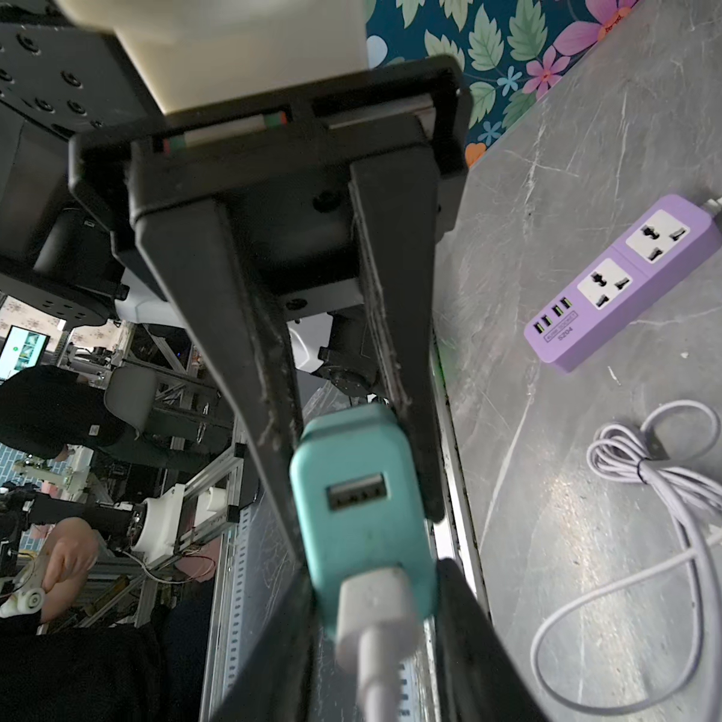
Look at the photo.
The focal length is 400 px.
> right shift needed to reach the purple power strip at (672, 239)? (yes/no)
yes
> how far is the purple power strip at (672, 239) in front of gripper along the direction its pointing
roughly 263mm
> What lateral offset do the fingertips have to make up to be aligned with the teal adapter at (352, 464)?
left: 3mm
> What is the up/down distance the TCP must travel in the tool frame to align with the teal adapter at (352, 464)?
up: 32mm
> Seen from my wrist camera, is the purple power strip at (672, 239) above or below my line, and how far?
up: 19mm
